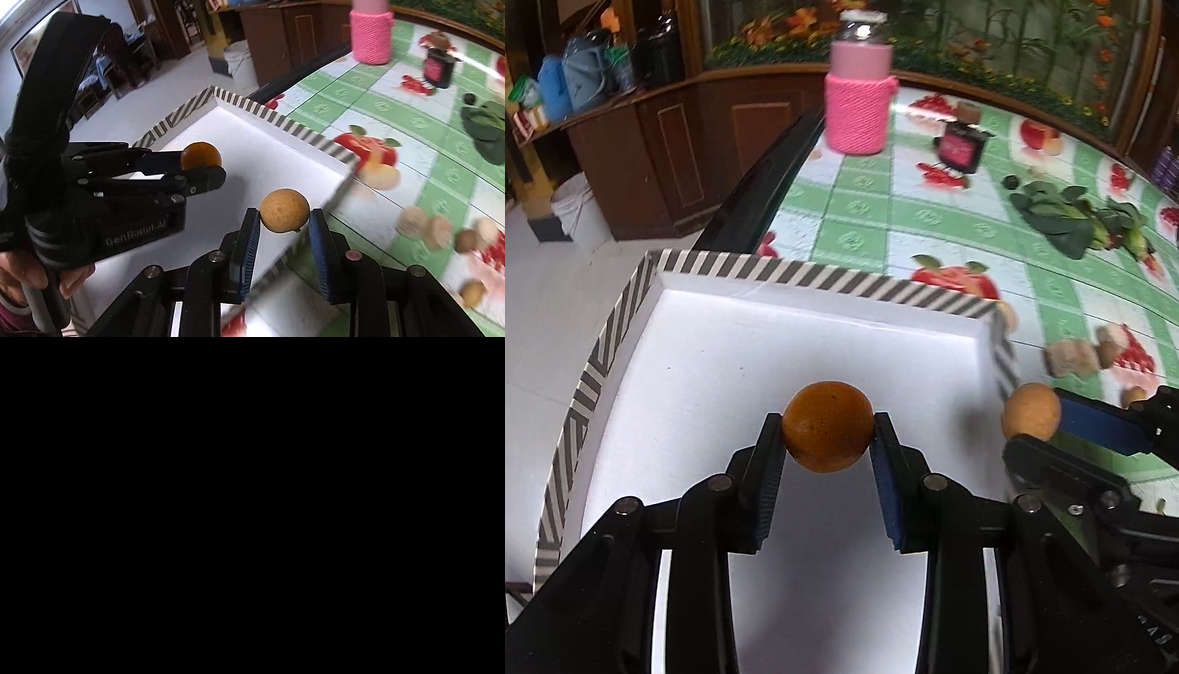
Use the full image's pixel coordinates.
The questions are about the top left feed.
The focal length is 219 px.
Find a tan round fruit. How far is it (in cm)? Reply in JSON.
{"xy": [284, 211], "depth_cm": 11.4}
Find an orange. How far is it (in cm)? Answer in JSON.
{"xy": [201, 156], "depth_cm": 16.3}
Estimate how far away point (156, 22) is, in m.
2.560
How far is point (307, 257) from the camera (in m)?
0.169
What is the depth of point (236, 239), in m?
0.093
